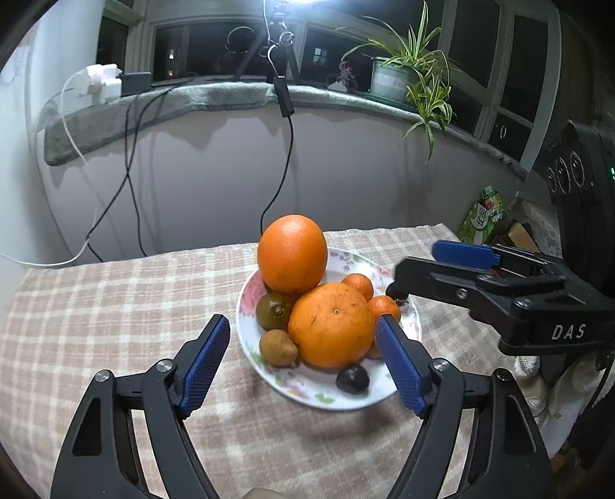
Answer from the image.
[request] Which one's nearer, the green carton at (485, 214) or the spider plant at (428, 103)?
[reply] the spider plant
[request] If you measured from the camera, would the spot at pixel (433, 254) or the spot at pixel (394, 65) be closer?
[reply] the spot at pixel (433, 254)
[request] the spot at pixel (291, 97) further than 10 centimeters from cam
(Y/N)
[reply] Y
